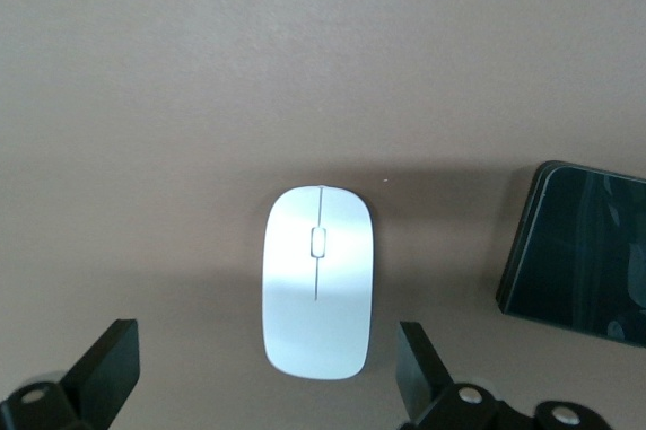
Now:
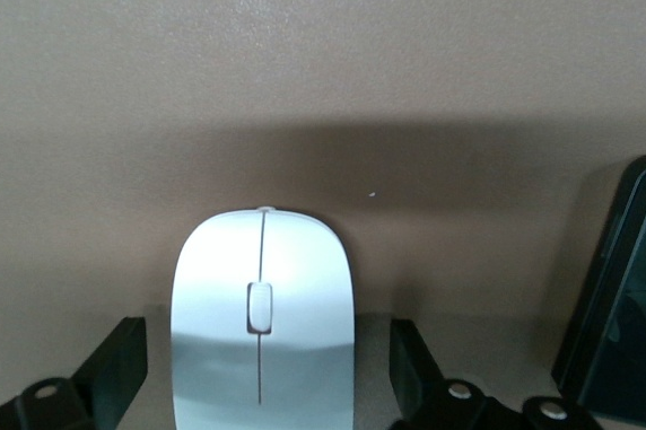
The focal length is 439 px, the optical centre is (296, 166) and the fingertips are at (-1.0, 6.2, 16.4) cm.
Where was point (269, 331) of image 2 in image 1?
[323, 256]
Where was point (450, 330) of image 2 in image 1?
[431, 285]
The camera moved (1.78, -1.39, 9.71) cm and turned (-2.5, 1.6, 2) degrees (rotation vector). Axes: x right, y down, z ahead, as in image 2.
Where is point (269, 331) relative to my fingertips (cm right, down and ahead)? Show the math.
In image 1: (323, 256)
Lens distortion: small
Corrected for the turn = (323, 256) rotated by (2.5, -1.6, -2) degrees = (313, 235)
Disparity in y = 235 − 331 = -96 px
Pixels from centre = 235 − 166 = 69 px
Depth = (focal length × move down − pixels from centre × move ahead) ÷ disparity = (439 × (-1.39) − 69 × 9.71) ÷ (-96) = (-610.21 − 669.99) ÷ (-96) = -1280.2 ÷ (-96) = 13.3 cm
Right of the camera = (x − centre x) × depth ÷ focal length = (269 − 296) × 13.3 ÷ 439 = -0.8 cm
Down from the camera = (y − centre y) × depth ÷ focal length = (331 − 166) × 13.3 ÷ 439 = 5.0 cm
From the fingertips = (right, down, depth) − fingertips = (-0.8, 5.0, 13.3) − (-1.0, 6.2, 16.4) = (0.2, -1.2, -3.1) cm
Would the fingertips close on that exact spot? maybe
